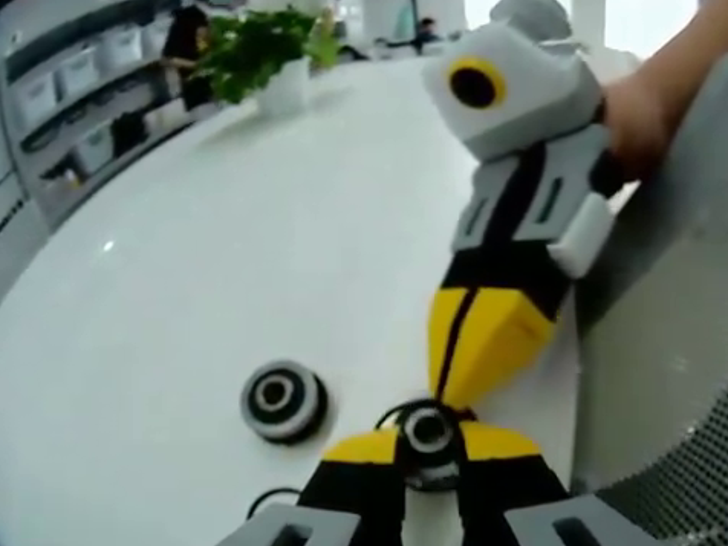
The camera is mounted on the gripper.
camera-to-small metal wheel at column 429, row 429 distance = 122 mm
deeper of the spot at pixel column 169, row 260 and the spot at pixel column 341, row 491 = the spot at pixel column 169, row 260
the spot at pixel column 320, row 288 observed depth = 226 mm
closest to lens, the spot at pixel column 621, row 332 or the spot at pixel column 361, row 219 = the spot at pixel column 621, row 332
